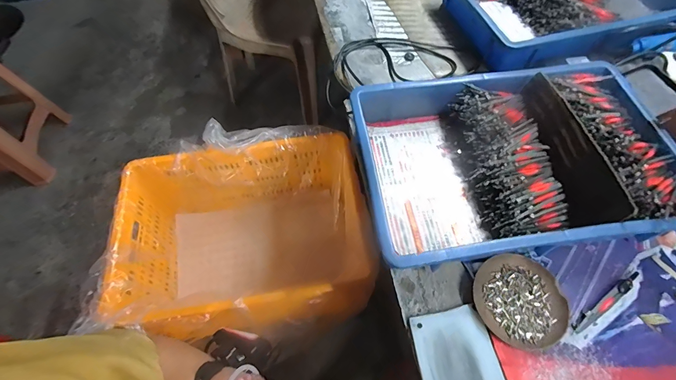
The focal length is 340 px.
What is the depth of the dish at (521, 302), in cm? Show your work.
Opposite edges: (521, 254), (521, 349)
Real size ≈ 12.2 cm
Apparent size = 349 − 254 = 95 px
Distance = focal length × real size / apparent size = 340 × 12.2 / 95 = 43.7 cm
